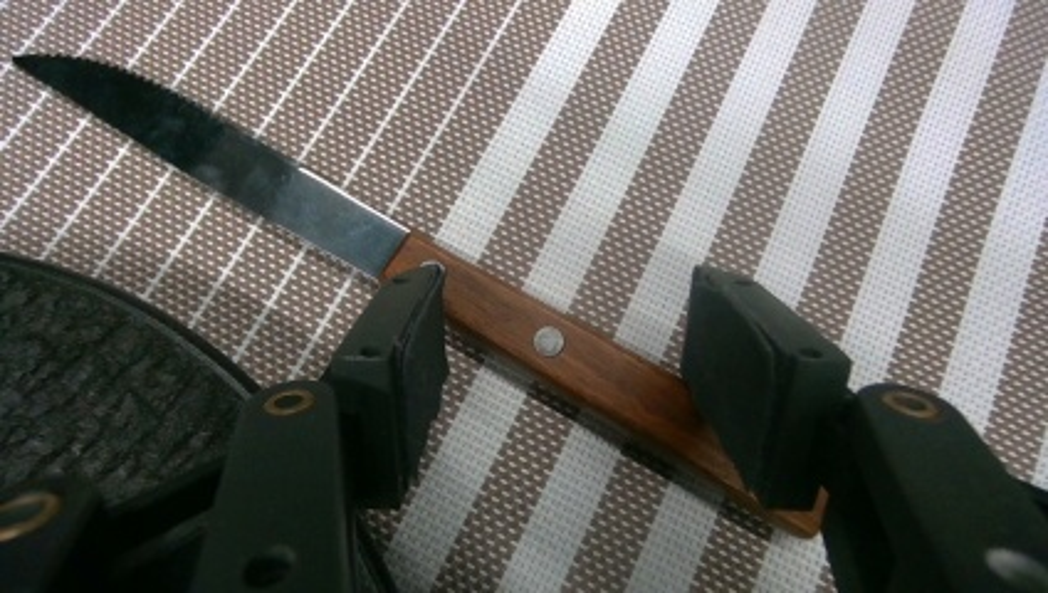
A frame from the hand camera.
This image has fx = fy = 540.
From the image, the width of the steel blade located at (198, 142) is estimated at 1.5 cm.
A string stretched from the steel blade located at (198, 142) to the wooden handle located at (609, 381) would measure 10.7 cm.
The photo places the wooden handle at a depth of 10.4 cm.
